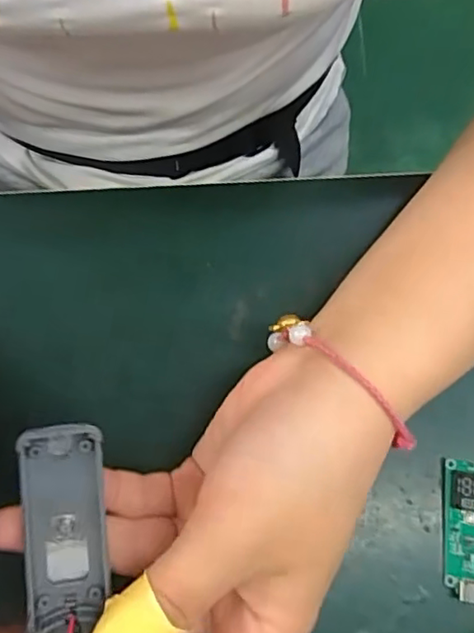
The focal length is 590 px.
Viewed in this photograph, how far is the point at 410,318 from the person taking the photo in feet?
0.676

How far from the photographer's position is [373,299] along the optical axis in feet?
0.700

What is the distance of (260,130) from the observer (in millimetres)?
387

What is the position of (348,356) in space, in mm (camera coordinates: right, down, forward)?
(35, 11, 198)

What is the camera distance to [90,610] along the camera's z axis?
0.591 feet

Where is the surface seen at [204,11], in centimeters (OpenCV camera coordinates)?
(-1.2, -10.9, 20.2)

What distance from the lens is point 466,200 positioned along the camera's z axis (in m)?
0.225

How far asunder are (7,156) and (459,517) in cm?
33.2

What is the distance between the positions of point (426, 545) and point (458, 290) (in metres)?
0.107

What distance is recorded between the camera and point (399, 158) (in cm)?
117.7

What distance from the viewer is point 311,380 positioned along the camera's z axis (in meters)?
0.194

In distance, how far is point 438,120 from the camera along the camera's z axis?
113.1cm

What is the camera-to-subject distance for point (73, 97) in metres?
0.303

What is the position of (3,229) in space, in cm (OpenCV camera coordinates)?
(-11.2, -4.2, 27.0)
